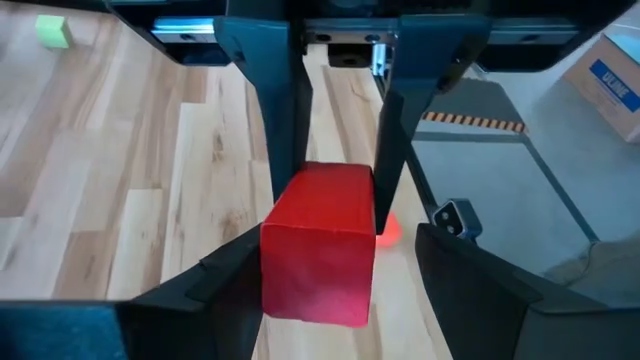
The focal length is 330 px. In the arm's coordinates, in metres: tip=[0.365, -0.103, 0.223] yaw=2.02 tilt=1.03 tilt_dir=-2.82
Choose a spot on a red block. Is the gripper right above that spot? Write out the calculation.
Red block: at (318, 225)
Going straight down, the gripper lands at: (352, 239)
Error right in the picture ~ -0.015 m
Error up in the picture ~ -0.008 m, ignoring height (the point only appears above the landing spot because of the viewpoint)
Picture right, in the arm's axes = (cos(yaw), sin(yaw)) = (cos(2.02), sin(2.02)) = (-0.434, 0.901)
Picture up, in the arm's axes = (-sin(yaw), cos(yaw)) = (-0.901, -0.434)
Move = error right * picture right + error up * picture up = -0.015 * (-0.434, 0.901) + (-0.008) * (-0.901, -0.434) = (0.014, -0.010) m
New position = tip + move = (0.365, -0.103) + (0.014, -0.010) = (0.379, -0.113) m
Distance to move = sqrt(0.014**2 + (-0.010)**2) = 0.017 m
Lined up (within 0.02 m)? 0.017 < 0.02, so yes
